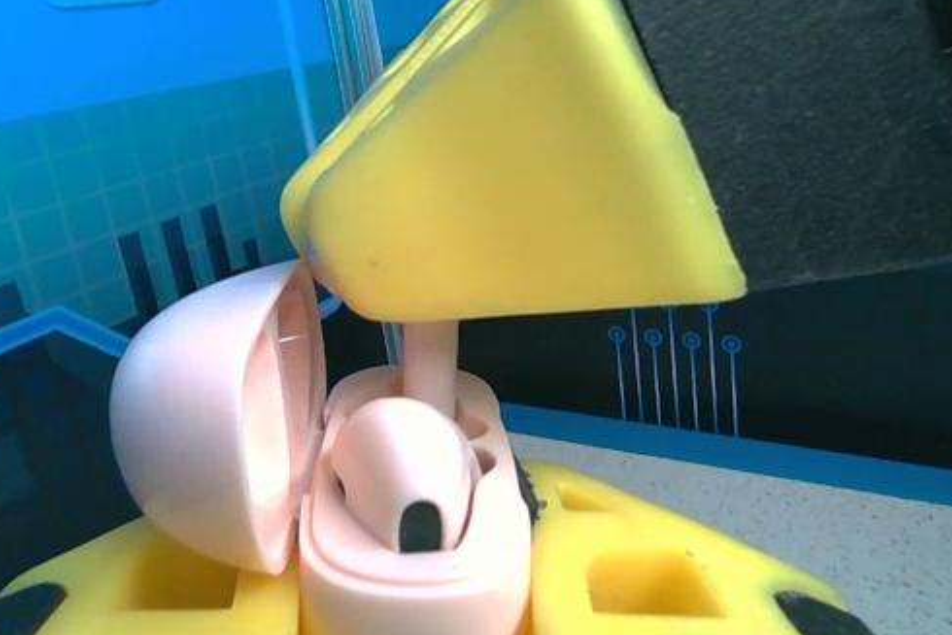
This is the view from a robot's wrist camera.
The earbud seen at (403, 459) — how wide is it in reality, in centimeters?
My estimate is 1.5 centimeters.

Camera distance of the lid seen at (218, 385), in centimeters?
7.0 centimeters from the camera.

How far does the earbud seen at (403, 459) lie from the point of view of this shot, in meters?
It's 0.071 meters away.

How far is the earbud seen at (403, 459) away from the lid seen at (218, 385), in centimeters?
I get 1.9 centimeters.

